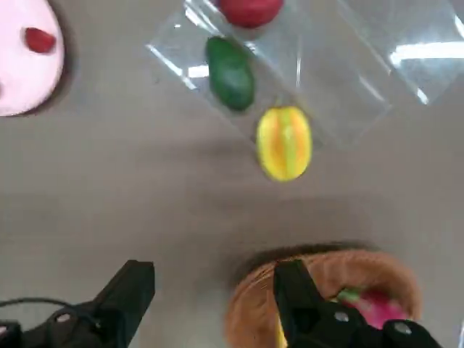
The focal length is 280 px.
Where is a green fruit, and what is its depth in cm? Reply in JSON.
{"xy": [230, 76], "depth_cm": 34.2}
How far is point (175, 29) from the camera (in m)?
0.397
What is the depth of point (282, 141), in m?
0.360
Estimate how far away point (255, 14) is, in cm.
26.5
